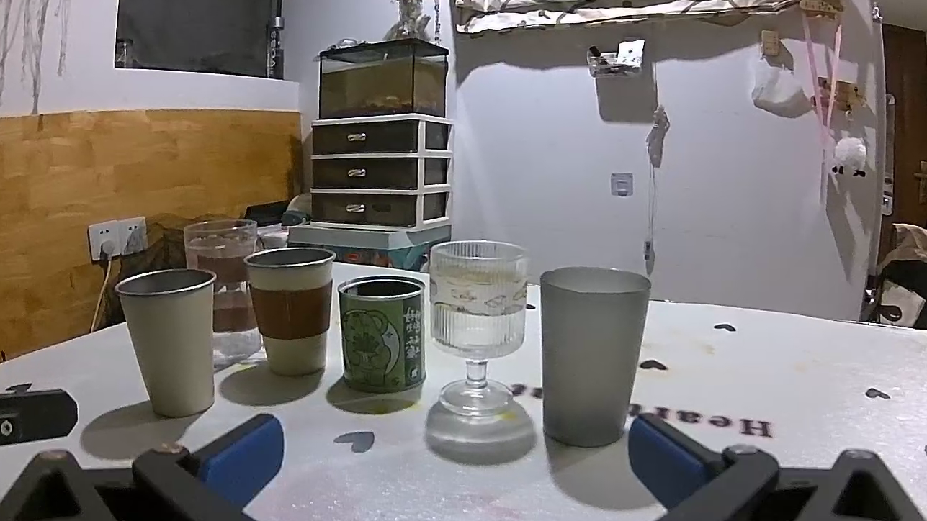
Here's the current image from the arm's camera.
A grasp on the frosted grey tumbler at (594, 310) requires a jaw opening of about 64 millimeters.
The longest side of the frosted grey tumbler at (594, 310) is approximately 124 millimeters.
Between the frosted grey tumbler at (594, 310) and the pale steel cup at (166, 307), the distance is 294 millimeters.
